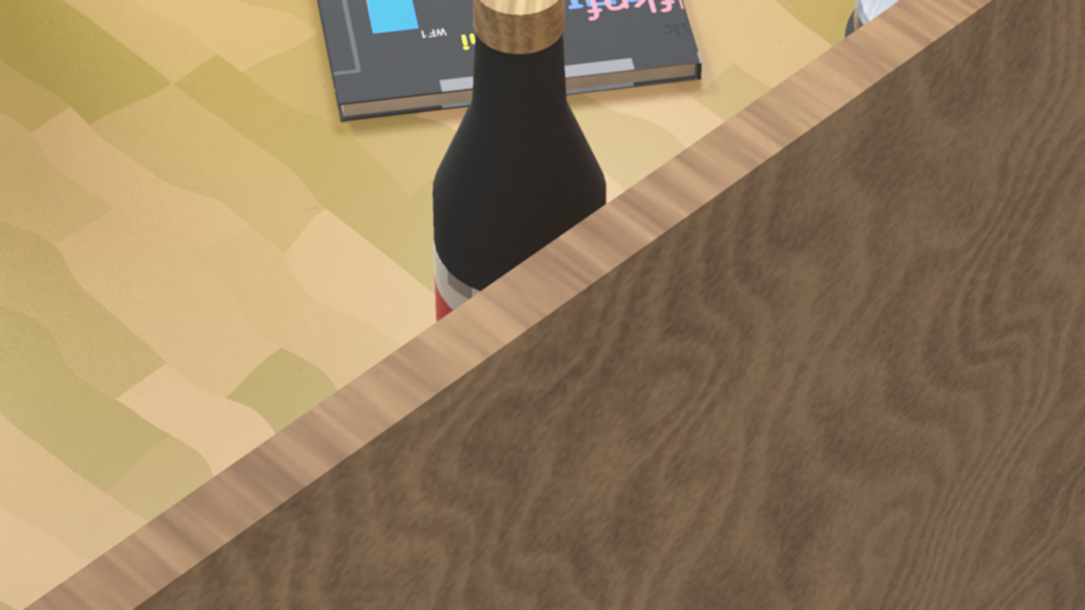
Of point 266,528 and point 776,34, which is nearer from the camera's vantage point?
point 266,528

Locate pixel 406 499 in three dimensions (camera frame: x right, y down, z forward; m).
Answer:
(-0.039, 0.055, 0.977)

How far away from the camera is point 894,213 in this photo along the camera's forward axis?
110.3 centimetres

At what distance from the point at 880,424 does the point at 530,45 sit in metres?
0.184

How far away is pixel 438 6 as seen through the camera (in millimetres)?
1444

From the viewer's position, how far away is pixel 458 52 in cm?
142.4

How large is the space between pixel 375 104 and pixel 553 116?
0.895 feet

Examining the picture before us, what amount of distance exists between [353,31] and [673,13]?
13.4 centimetres

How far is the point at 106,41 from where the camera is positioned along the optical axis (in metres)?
1.444

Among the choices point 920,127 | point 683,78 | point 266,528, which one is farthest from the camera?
point 683,78

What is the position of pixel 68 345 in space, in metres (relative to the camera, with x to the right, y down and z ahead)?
(-0.182, 0.015, 1.324)

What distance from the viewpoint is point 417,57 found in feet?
4.666

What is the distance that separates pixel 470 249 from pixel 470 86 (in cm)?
24.7

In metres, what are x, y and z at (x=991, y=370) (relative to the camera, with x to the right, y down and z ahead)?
(0.159, 0.023, 1.225)

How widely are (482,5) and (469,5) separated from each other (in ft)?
1.090

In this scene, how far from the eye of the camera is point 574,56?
1423 mm

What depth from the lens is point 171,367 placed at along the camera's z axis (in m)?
1.316

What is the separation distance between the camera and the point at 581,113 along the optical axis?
1.414 metres

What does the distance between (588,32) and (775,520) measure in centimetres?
33.4

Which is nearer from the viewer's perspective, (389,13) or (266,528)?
(266,528)

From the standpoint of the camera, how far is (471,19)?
1438 mm

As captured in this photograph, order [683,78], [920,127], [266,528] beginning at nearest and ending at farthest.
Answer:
[266,528], [920,127], [683,78]

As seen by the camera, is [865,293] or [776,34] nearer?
[865,293]
